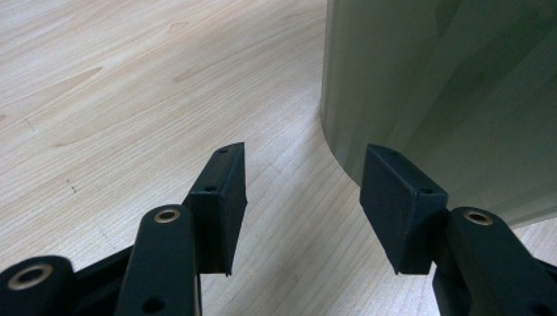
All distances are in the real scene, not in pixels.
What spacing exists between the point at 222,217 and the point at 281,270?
0.291ft

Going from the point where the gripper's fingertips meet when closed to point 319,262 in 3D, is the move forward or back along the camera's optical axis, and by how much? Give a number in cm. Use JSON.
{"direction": "forward", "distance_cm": 4.0}

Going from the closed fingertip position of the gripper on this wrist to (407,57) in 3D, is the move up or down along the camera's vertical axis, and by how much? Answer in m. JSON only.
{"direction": "up", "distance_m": 0.037}

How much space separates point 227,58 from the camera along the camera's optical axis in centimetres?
23.3

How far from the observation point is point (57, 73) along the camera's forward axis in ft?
0.729

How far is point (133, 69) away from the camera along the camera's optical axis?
226 mm

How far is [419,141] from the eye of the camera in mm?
101

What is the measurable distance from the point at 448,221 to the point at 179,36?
25.1 cm

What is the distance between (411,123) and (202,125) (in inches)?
5.52

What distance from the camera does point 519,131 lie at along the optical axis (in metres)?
0.078

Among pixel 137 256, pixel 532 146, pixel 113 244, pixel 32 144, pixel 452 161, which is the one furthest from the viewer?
pixel 32 144

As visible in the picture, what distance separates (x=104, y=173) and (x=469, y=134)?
0.638 ft

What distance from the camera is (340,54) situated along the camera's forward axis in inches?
5.07

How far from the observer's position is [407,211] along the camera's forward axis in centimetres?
7.5

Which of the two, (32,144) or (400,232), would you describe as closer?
(400,232)

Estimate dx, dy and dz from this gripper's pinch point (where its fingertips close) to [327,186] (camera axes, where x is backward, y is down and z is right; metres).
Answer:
(-0.064, 0.015, 0.020)

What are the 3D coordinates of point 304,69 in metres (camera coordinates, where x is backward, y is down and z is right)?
(-0.228, -0.071, 0.021)

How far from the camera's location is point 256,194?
0.172m

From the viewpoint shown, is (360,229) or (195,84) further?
(195,84)

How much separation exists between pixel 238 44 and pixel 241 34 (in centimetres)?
1.3

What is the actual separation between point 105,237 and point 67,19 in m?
0.221

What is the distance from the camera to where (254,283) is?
0.480ft

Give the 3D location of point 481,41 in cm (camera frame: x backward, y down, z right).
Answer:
(-7.9, -3.3, 5.7)

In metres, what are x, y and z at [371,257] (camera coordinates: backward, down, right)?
(-0.154, 0.053, 0.050)

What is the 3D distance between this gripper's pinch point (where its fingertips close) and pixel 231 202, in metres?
0.039

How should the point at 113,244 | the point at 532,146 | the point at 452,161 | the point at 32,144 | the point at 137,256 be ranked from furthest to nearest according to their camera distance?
the point at 32,144 > the point at 113,244 > the point at 452,161 > the point at 532,146 > the point at 137,256

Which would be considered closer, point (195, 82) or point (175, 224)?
point (175, 224)
